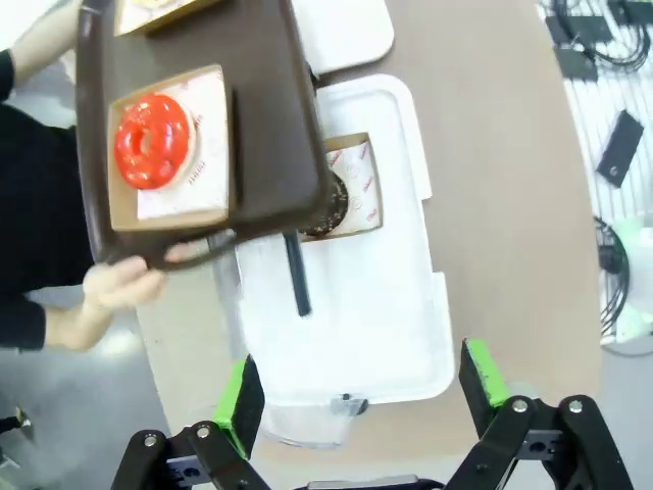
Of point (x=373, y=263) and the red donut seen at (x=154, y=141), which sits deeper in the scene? Point (x=373, y=263).
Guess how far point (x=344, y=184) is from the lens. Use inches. 19.9 inches.
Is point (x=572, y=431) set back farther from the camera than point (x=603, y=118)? No.
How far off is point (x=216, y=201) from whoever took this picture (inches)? 12.1 inches.
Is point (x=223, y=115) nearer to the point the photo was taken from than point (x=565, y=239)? Yes.
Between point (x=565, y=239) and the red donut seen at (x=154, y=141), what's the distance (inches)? 20.8 inches.
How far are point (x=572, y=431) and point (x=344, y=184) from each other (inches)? 17.9 inches.
